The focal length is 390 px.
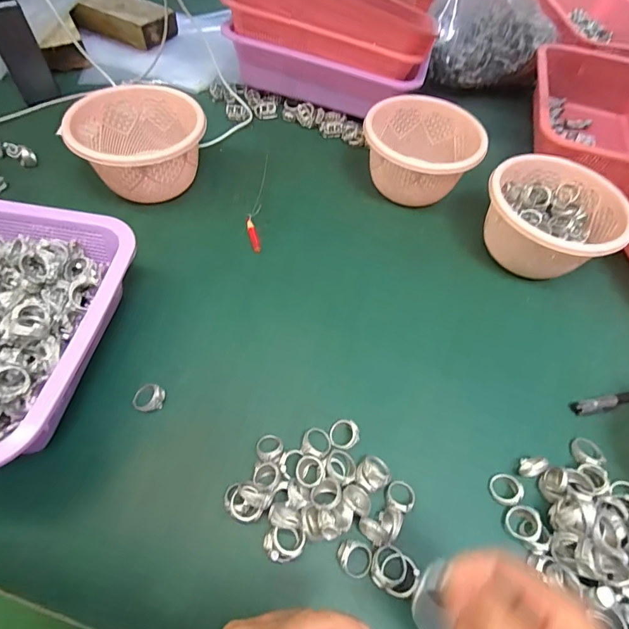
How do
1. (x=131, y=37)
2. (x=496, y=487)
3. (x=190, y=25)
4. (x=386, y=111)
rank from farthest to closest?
(x=190, y=25), (x=131, y=37), (x=386, y=111), (x=496, y=487)

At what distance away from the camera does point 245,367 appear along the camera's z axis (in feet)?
1.218

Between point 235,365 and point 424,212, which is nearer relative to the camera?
point 235,365

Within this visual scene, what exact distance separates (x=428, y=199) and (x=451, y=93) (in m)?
0.369

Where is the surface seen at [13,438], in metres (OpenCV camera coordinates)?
(-0.192, 0.078, 0.257)

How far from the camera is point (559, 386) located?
385 mm

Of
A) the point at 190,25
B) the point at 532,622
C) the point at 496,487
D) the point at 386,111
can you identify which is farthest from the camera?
the point at 190,25

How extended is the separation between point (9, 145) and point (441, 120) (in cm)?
57.7

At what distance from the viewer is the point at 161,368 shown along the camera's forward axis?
368 millimetres

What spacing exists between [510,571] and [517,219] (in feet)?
1.094

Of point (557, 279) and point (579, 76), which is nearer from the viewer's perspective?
point (557, 279)

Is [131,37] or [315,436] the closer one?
[315,436]

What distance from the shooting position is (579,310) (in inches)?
17.16

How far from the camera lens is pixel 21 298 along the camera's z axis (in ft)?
1.052

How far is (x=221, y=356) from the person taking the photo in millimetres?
377

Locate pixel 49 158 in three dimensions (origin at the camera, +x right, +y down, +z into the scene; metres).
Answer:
(-0.360, -0.213, 0.523)

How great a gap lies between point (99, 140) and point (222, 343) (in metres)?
0.318

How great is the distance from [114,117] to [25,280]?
26.2 centimetres

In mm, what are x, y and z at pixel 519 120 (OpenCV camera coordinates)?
(383, -364, 705)

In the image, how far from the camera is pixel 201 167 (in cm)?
53.0

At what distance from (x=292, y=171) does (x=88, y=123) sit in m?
0.251

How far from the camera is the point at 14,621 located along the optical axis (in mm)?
854

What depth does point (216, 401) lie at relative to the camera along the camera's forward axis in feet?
1.175
